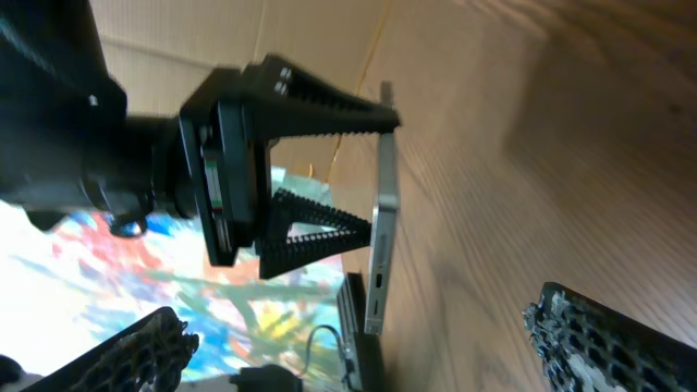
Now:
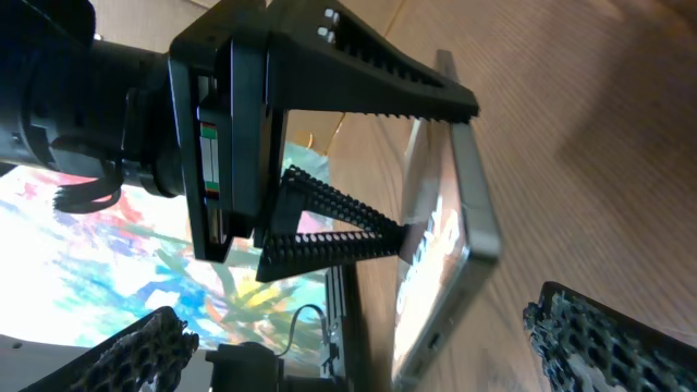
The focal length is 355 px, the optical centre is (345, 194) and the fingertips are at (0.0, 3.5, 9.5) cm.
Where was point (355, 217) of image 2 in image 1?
[333, 220]
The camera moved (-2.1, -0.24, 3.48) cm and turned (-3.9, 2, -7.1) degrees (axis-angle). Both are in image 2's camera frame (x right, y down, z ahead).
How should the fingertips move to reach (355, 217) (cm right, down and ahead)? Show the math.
Match in image 1: (333, 220)
Lens distortion: small
Without the rotation = (333, 220) rotated by (3.9, -2, 7.1) degrees = (319, 193)
Shift in x = 319 - 355 = -36 px
Pixels from centre = 319 - 345 = -26 px
Depth = (focal length × move right - pixels from centre × move ahead) / shift = (355 × (-2.1) - (-26) × 3.48) / (-36) = (-745.5 - (-90.48)) / (-36) = -655.02 / (-36) = 18.2 cm
Right of the camera = (x - centre x) × depth / focal length = (355 - 345) × 18.2 / 355 = 0.5 cm
Down from the camera = (y - centre y) × depth / focal length = (217 - 194) × 18.2 / 355 = 1.2 cm
Offset = (right, down, depth) - fingertips = (0.5, 1.2, 18.2) - (0.0, 3.5, 9.5) = (0.5, -2.3, 8.7) cm
Between the fingers? no
